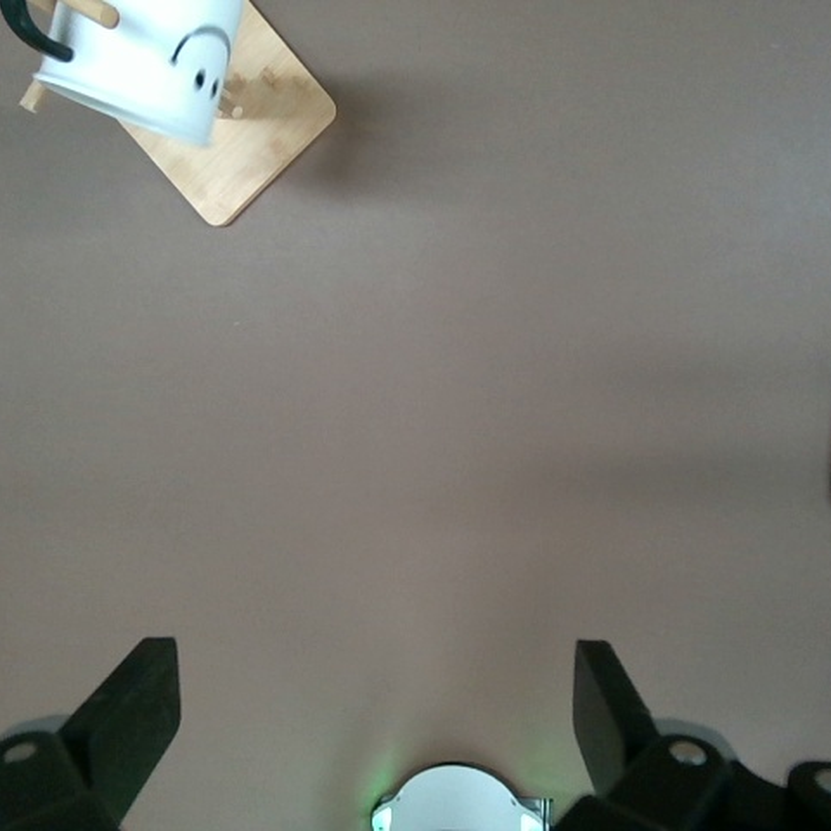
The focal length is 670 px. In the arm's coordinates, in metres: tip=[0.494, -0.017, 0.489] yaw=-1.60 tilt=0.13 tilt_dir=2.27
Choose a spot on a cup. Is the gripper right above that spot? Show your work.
Cup: pixel (149, 70)
Spot straight below the gripper: (458, 398)
Error right in the image ≈ -0.145 m
Error up in the image ≈ 0.212 m
Image right, in the arm's axes = (cos(yaw), sin(yaw)) = (cos(-1.60), sin(-1.60)) = (-0.029, -1.000)
Image up, in the arm's axes = (-sin(yaw), cos(yaw)) = (1.000, -0.029)
Move = error right · image right + error up · image up = -0.145 · (-0.029, -1.000) + 0.212 · (1.000, -0.029) = (0.216, 0.139) m
New position = tip + move = (0.494, -0.017) + (0.216, 0.139) = (0.710, 0.122) m
Length of the move = √(0.216² + 0.139²) = 0.257 m
Lined up (within 0.02 m)? 0.257 ≥ 0.02, so no
